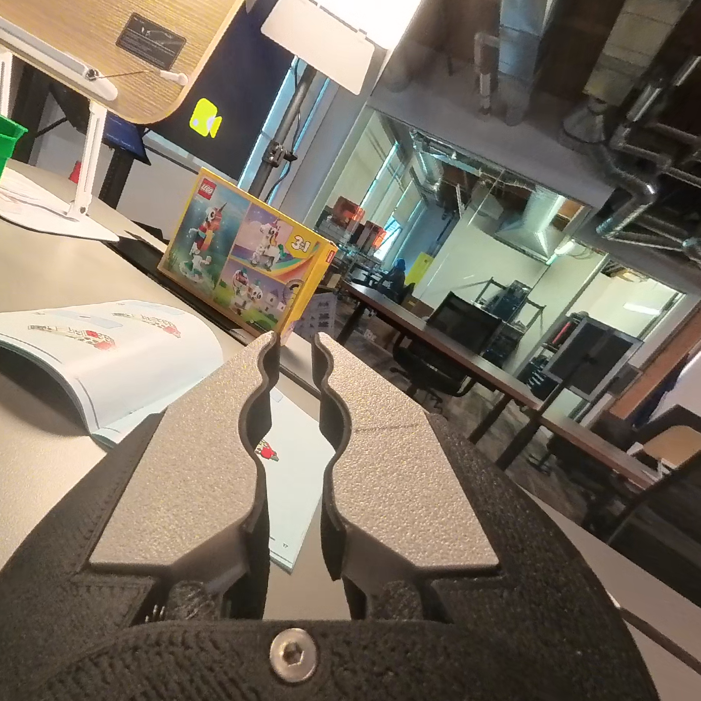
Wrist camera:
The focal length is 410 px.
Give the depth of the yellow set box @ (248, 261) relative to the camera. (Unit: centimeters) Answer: It's about 48.8cm away.
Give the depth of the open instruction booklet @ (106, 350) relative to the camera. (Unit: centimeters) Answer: It's about 23.4cm away.
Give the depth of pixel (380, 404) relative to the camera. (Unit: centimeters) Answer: It's about 10.0cm away.
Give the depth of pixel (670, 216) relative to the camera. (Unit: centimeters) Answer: It's about 489.3cm away.
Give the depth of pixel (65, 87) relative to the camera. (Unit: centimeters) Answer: It's about 131.4cm away.
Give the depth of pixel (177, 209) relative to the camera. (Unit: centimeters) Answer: It's about 354.5cm away.
